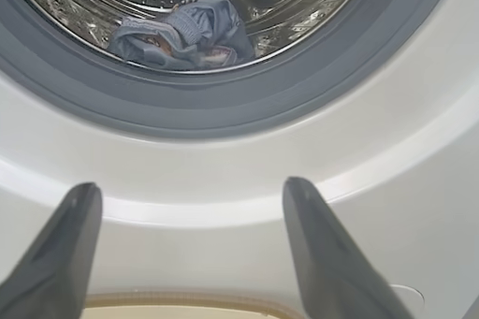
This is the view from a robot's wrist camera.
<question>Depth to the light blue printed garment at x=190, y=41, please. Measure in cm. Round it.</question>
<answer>around 38 centimeters</answer>
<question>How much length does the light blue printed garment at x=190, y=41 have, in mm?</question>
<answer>around 121 millimeters</answer>
